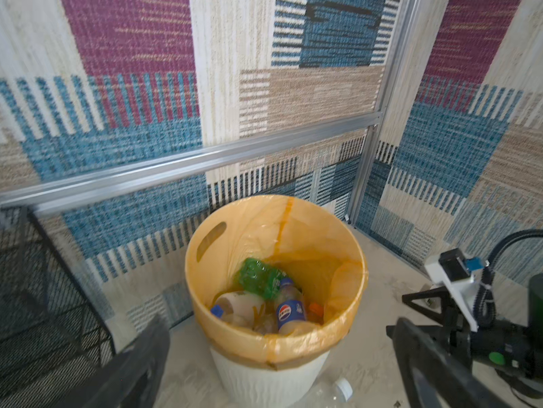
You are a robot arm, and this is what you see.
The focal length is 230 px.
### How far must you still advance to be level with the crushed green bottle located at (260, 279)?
Roughly 0.293m

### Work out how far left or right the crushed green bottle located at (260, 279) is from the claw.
Left by 0.038m

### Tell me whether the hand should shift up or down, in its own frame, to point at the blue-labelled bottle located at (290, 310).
Down

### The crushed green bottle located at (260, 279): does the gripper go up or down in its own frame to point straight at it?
Down

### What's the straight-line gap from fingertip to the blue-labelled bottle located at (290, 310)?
Roughly 0.331m

